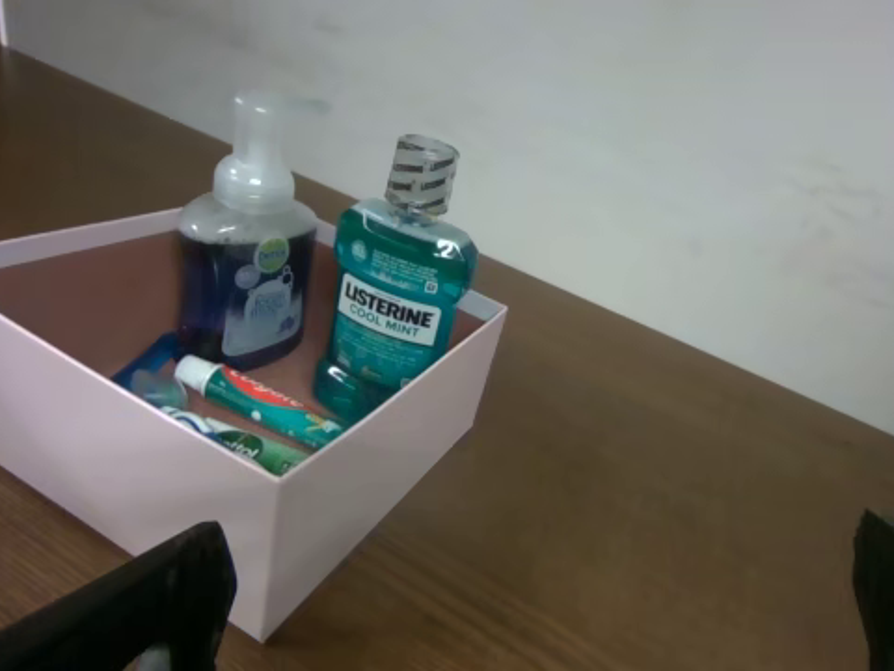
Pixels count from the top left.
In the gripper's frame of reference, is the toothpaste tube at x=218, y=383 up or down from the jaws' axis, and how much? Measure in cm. 9.8 down
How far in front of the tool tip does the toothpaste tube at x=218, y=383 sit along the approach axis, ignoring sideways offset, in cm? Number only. 22.9
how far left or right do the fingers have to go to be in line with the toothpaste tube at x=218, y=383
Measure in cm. 17.5 to the left
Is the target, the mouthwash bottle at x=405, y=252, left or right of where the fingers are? left
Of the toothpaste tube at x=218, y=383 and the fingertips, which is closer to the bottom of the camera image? the fingertips
